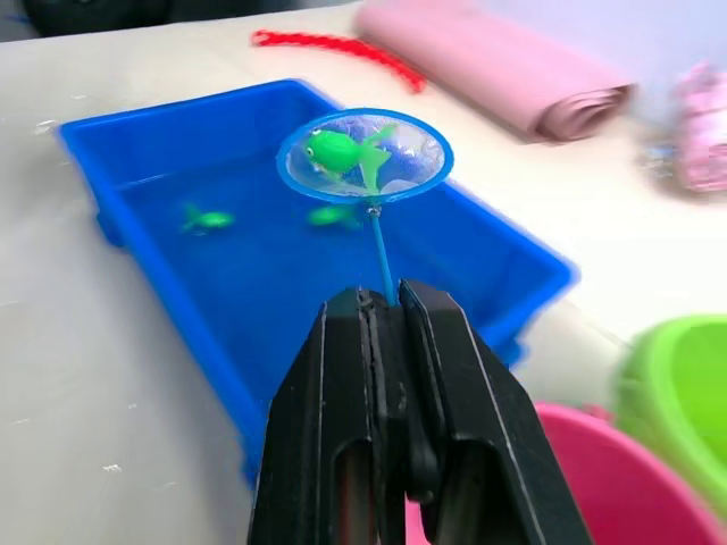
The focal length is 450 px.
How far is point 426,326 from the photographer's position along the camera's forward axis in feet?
0.230

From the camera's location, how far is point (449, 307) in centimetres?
7.5

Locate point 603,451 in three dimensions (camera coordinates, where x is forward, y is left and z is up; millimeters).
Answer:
(171, -93, -71)

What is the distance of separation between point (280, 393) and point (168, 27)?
0.807 meters

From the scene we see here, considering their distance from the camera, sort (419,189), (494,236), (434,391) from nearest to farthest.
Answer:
(434,391), (419,189), (494,236)

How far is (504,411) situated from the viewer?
6.0cm

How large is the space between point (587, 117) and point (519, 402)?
1.934 ft

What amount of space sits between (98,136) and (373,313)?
331mm

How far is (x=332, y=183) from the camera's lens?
18.7 cm

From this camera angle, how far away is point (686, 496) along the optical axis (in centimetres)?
15.9

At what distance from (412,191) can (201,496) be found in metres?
0.184

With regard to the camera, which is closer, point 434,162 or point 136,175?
point 434,162

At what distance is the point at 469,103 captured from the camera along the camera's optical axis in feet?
1.942

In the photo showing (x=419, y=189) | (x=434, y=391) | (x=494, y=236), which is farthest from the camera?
(x=494, y=236)

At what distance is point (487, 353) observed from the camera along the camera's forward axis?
6.7 centimetres

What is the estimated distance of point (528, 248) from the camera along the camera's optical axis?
269mm

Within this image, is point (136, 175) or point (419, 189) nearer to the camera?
point (419, 189)

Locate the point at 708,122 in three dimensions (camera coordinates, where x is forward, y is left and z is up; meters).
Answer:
(0.485, -0.379, 0.161)

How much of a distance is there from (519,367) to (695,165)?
1.211 feet

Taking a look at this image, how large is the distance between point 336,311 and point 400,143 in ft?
0.464

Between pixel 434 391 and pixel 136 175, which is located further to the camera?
pixel 136 175

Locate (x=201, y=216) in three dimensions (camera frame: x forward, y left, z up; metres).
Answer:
(0.343, 0.125, 0.041)

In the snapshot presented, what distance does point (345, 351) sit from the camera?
0.219 ft
